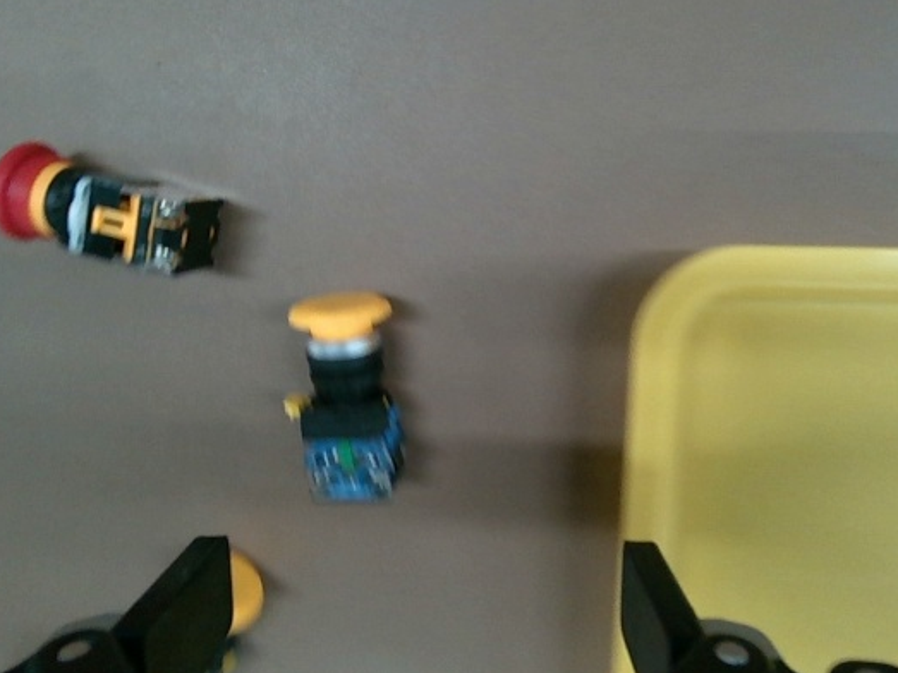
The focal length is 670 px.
The remaining forward travel before the fingers are even with the yellow tray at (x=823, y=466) is 10 cm.
For the fingers to line up with the yellow tray, the hand should shift 15 cm to the right.
